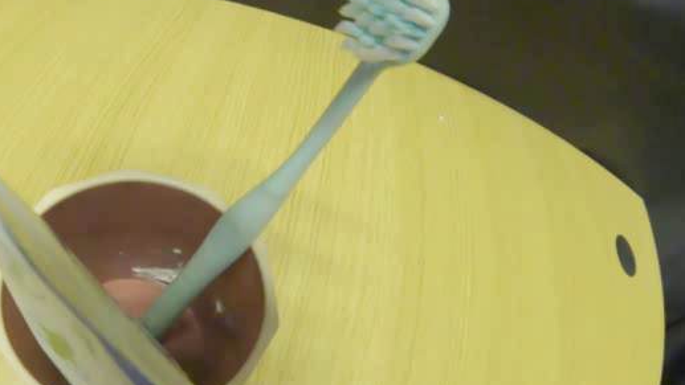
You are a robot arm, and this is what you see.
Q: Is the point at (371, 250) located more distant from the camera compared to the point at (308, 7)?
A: No
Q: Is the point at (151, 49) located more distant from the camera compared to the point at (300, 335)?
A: Yes
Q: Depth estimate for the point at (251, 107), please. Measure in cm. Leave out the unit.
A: 37.7
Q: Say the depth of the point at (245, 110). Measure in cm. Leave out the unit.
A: 37.2
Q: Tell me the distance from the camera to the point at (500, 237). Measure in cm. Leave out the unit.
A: 40.8
